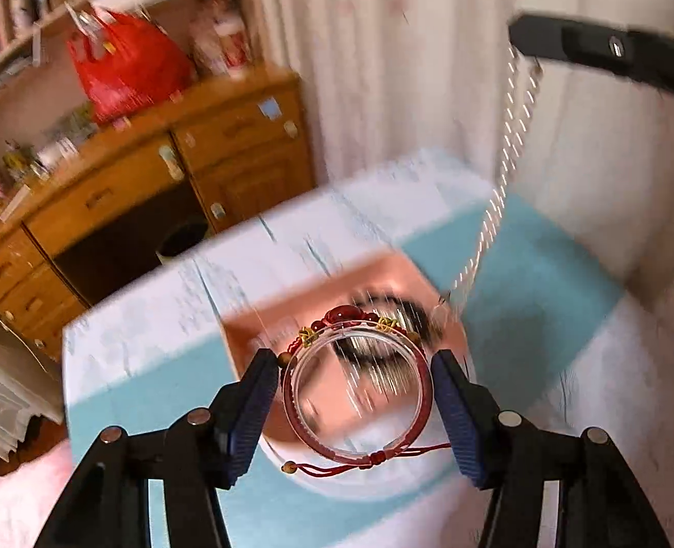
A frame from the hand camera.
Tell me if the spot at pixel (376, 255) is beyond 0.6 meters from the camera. No.
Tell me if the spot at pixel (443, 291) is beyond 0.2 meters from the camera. Yes.
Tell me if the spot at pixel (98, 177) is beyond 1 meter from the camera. No.
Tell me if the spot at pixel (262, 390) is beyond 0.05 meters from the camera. Yes.
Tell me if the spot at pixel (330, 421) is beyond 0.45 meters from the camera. No.
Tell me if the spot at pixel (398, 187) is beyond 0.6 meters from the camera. No.
